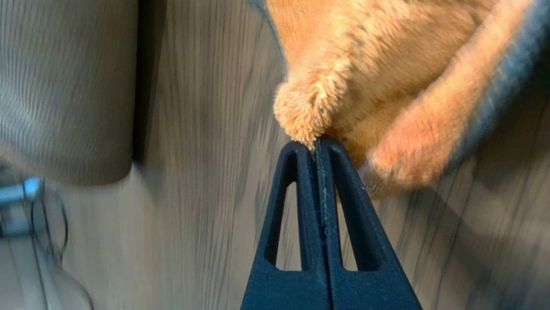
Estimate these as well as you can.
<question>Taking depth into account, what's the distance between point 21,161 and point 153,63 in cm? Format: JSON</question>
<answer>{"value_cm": 14.0}</answer>
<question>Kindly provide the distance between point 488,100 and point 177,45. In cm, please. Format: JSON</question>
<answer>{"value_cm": 25.0}</answer>
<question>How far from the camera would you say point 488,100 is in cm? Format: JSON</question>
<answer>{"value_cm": 10.8}</answer>
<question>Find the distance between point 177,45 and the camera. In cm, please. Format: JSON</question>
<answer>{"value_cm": 30.7}</answer>
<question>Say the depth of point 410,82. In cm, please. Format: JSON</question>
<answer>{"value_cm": 12.7}</answer>
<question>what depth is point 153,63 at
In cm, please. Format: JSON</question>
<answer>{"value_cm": 34.5}</answer>
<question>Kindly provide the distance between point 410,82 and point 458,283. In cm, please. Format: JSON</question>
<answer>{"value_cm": 9.0}</answer>
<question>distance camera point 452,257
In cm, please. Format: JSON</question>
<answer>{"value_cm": 15.9}</answer>
